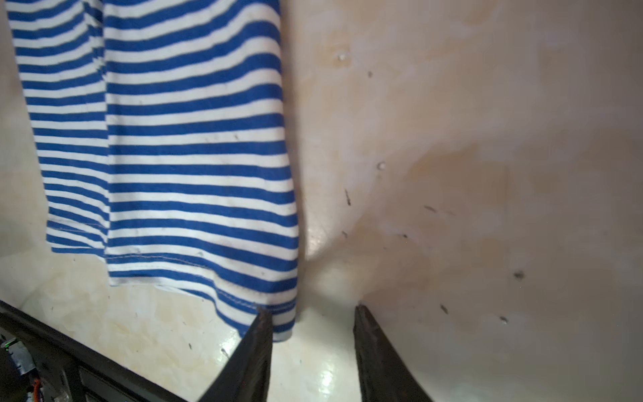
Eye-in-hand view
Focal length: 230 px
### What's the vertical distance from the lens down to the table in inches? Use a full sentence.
The lens's height over the table is 3.4 inches.

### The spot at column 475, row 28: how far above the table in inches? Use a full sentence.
Measured up from the table, the spot at column 475, row 28 is at 0.0 inches.

